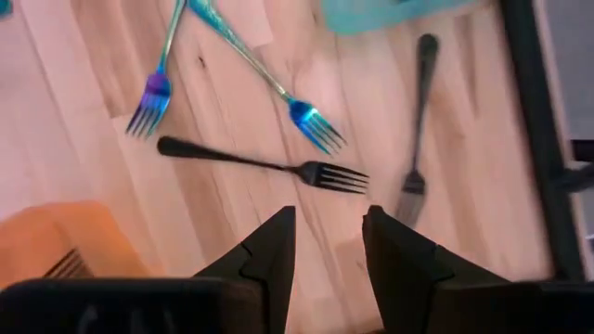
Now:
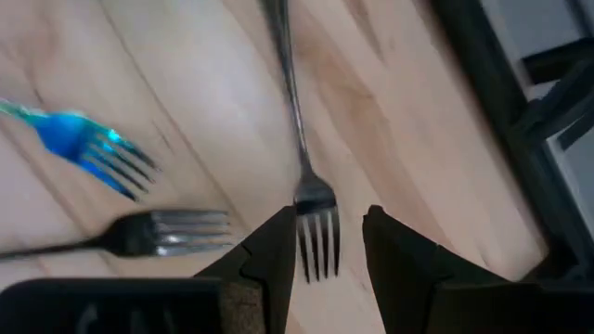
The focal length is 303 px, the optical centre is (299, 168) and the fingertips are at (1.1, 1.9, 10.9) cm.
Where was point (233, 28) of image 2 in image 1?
[398, 78]
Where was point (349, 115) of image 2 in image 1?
[447, 145]
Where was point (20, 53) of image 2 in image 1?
[293, 67]
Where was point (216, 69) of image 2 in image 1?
[382, 99]
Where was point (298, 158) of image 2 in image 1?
[409, 161]
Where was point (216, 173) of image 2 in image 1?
[365, 156]
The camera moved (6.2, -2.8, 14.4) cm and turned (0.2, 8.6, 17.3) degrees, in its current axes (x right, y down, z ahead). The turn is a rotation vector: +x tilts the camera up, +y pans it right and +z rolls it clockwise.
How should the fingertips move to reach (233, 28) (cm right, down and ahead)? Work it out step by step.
Same point in image 1: (398, 78)
Lens distortion: small
Corrected for the turn = (398, 78) rotated by (-0.2, -8.6, -17.3) degrees = (321, 64)
Parallax in x = 321 − 233 = 88 px
Pixels from centre = 321 − 299 = 22 px
Depth = (focal length × move right − pixels from centre × move ahead) ÷ parallax = (303 × 6.2 − 22 × 14.4) ÷ 88 = (1878.6 − 316.8) ÷ 88 = 1561.8 ÷ 88 = 17.7 cm
Right of the camera = (x − centre x) × depth ÷ focal length = (233 − 299) × 17.7 ÷ 303 = -3.9 cm
Down from the camera = (y − centre y) × depth ÷ focal length = (28 − 168) × 17.7 ÷ 303 = -8.2 cm
Offset = (right, down, depth) − fingertips = (-3.9, -8.2, 17.7) − (1.1, 1.9, 10.9) = (-5.0, -10.1, 6.8) cm
Would the fingertips close on that exact spot? no
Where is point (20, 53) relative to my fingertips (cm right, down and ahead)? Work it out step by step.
Same point in image 1: (293, 67)
Lens distortion: small
Corrected for the turn = (293, 67) rotated by (-0.2, -8.6, -17.3) degrees = (217, 79)
Parallax in x = 217 − 20 = 197 px
Pixels from centre = 217 − 299 = -82 px
Depth = (focal length × move right − pixels from centre × move ahead) ÷ parallax = (303 × 6.2 − (-82) × 14.4) ÷ 197 = (1878.6 − (-1180.8)) ÷ 197 = 3059.4 ÷ 197 = 15.5 cm
Right of the camera ≈ -14.4 cm
Down from the camera ≈ -6.0 cm
Offset = (right, down, depth) − fingertips = (-14.4, -6.0, 15.5) − (1.1, 1.9, 10.9) = (-15.5, -7.9, 4.6) cm
Would the fingertips close on that exact spot? no
